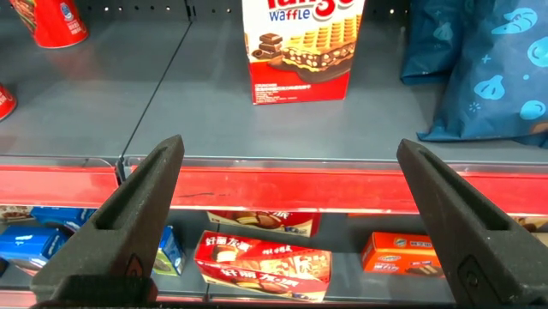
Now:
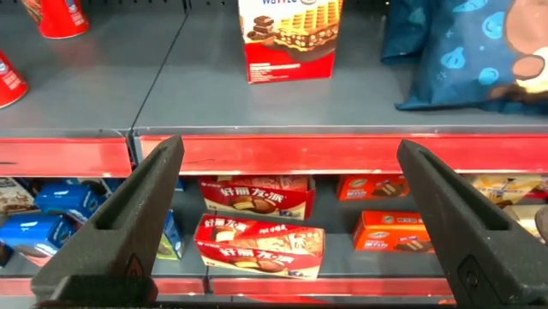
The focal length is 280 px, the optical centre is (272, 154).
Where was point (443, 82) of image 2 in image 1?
[476, 114]
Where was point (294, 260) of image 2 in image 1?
[298, 284]
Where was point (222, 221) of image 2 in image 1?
[223, 240]
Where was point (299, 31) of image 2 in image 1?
[310, 50]
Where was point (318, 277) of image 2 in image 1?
[324, 300]
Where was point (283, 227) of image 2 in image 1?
[288, 248]
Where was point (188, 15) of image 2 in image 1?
[192, 23]
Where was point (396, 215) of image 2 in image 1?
[409, 237]
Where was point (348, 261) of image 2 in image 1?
[356, 282]
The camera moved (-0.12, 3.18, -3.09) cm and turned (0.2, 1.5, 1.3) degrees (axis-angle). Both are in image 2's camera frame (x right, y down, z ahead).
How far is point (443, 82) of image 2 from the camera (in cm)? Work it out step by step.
Match in image 1: (476, 114)
Lens distortion: small
Corrected for the turn = (476, 114) rotated by (-0.2, -1.5, -1.3) degrees = (464, 111)
Parallax in y = 111 - 82 = 29 px
Pixels from centre = 111 - 154 = -43 px
Depth = (focal length * move down - pixels from centre * move ahead) / parallax = (280 * 3.18 - (-43) * (-3.09)) / 29 = (890.4 - 132.87) / 29 = 757.53 / 29 = 26.1 cm
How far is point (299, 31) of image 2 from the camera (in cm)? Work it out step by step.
Match in image 1: (310, 50)
Lens distortion: small
Corrected for the turn = (310, 50) rotated by (-0.2, -1.5, -1.3) degrees = (300, 51)
Parallax in y = 51 - 31 = 20 px
Pixels from centre = 51 - 154 = -103 px
Depth = (focal length * move down - pixels from centre * move ahead) / parallax = (280 * 3.18 - (-103) * (-3.09)) / 20 = (890.4 - 318.27) / 20 = 572.13 / 20 = 28.6 cm
